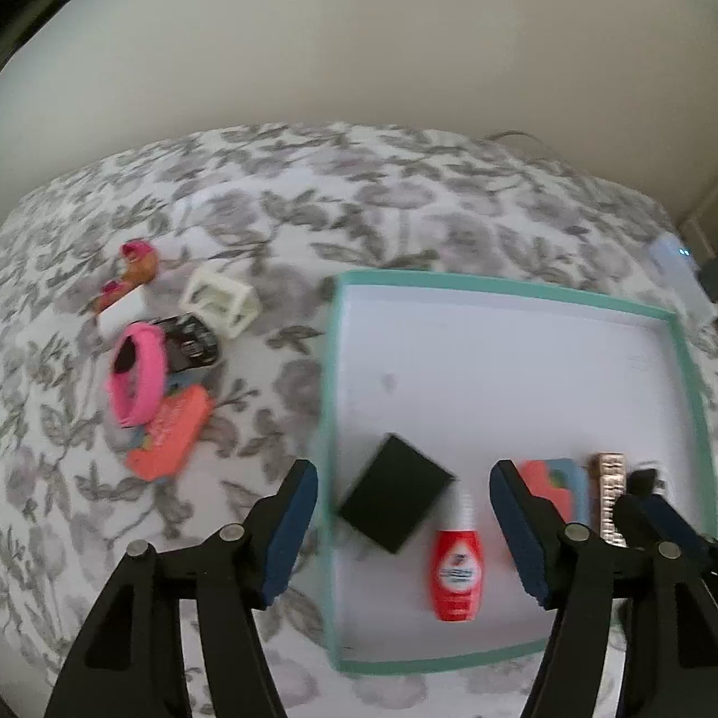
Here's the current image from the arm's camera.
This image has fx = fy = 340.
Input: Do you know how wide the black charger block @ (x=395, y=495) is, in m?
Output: That'd be about 0.038 metres.
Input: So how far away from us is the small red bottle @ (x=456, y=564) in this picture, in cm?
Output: Its depth is about 15.5 centimetres.
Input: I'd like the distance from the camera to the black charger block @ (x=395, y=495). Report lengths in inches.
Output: About 6.2 inches.
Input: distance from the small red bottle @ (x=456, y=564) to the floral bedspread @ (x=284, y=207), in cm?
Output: I'd say 29.9 centimetres.
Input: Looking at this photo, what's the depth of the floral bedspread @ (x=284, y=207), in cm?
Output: Maybe 26.0 centimetres.
